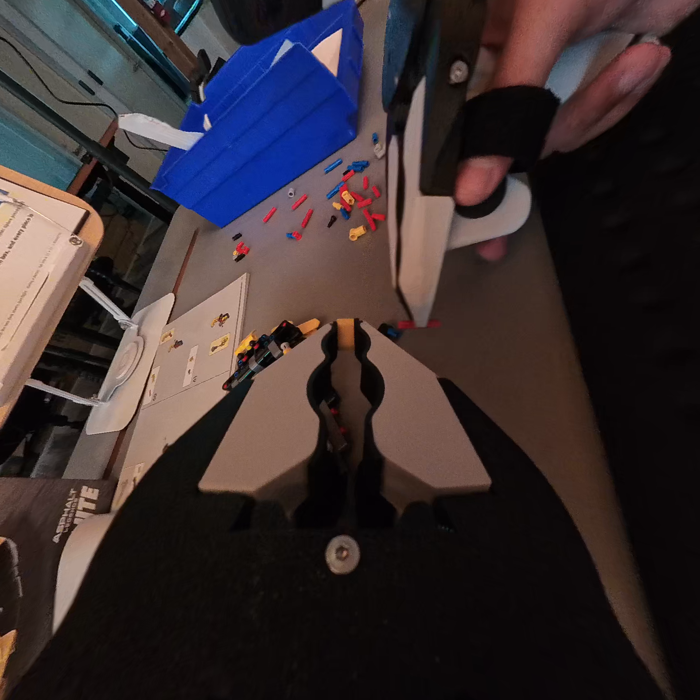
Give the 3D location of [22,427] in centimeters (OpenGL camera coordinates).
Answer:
(-165.6, -39.1, -148.3)

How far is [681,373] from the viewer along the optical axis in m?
0.107

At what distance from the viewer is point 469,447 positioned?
7.3cm

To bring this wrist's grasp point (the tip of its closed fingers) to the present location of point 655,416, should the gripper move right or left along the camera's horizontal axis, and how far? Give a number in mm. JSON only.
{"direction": "right", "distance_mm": 111}

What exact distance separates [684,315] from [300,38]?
0.552m

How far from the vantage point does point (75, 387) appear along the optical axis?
1959 mm

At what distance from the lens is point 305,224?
1.088ft

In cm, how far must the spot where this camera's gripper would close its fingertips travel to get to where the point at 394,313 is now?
7.4

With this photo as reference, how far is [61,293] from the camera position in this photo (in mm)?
349

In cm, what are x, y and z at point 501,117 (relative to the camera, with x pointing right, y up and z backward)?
(5.5, 8.5, -10.7)

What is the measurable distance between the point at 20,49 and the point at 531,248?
553.1 centimetres

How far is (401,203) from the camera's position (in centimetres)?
15.5

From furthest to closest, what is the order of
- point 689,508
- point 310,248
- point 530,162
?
point 310,248, point 530,162, point 689,508

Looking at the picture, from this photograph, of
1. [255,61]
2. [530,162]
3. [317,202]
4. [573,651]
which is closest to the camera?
[573,651]

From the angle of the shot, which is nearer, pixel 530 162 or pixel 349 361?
pixel 530 162

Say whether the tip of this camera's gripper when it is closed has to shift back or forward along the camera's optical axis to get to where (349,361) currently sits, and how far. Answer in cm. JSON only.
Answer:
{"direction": "forward", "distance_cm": 7.1}

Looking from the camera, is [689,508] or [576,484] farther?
[576,484]

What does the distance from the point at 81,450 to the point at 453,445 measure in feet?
1.974

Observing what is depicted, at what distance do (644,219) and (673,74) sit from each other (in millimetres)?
88

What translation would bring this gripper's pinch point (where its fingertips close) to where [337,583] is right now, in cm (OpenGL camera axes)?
(-0.2, -5.1, 10.6)

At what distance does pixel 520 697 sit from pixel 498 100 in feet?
0.500

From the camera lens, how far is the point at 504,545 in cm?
5.4

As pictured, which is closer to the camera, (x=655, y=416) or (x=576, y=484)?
(x=655, y=416)

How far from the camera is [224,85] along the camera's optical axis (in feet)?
1.519

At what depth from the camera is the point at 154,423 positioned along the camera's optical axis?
35.2 cm

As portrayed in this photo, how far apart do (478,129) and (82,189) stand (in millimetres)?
2236

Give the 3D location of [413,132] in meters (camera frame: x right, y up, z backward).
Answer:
(0.026, 0.091, -0.122)
